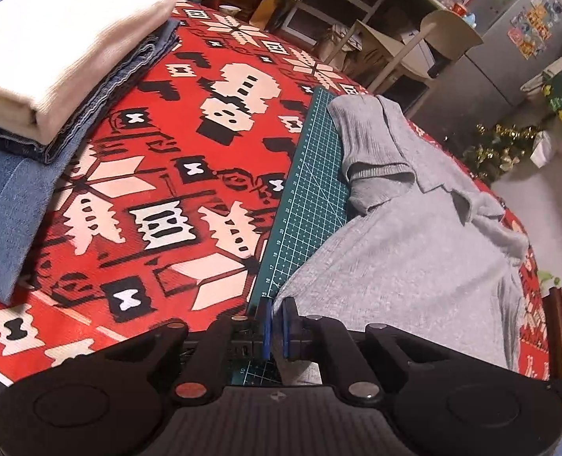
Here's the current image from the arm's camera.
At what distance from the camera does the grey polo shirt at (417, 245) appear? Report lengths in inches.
9.8 inches
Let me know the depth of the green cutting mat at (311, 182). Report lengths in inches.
9.8 inches
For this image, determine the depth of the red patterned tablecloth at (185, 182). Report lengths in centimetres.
19.5 centimetres
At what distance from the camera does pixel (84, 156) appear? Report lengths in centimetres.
16.7 centimetres
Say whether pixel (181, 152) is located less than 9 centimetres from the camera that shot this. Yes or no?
no
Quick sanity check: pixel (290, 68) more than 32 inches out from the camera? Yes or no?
no
